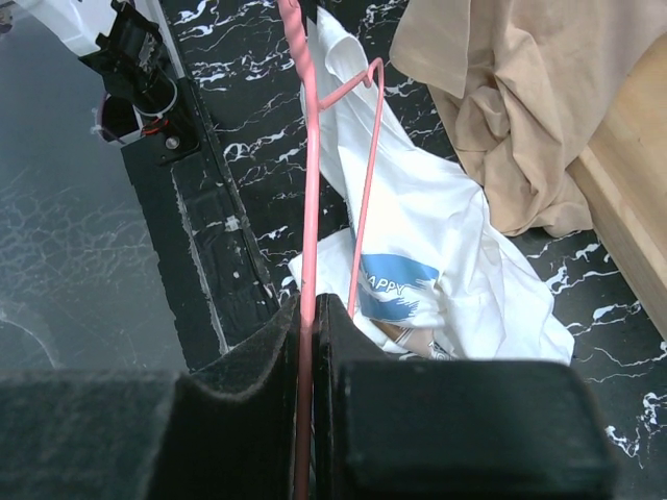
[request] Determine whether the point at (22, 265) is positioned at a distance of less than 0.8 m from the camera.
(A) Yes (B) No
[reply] (A)
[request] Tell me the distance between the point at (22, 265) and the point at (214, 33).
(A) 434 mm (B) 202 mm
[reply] (A)
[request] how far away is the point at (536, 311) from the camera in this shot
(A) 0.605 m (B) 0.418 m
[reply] (B)
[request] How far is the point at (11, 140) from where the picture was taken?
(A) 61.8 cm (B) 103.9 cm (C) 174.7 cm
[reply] (A)
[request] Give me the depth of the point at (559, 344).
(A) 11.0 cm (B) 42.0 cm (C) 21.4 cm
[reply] (B)
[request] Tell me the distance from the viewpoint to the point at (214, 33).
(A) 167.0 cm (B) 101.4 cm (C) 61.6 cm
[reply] (C)
